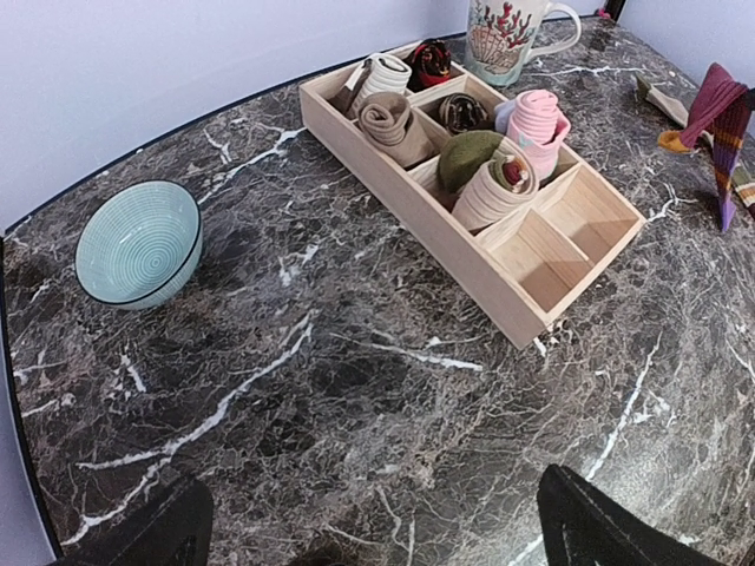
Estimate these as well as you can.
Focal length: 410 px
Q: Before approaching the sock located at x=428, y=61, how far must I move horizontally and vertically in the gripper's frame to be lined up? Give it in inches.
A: right: 2.1; up: 5.6
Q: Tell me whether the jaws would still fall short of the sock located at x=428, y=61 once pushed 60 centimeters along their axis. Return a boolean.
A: False
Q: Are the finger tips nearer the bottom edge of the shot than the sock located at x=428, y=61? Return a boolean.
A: True
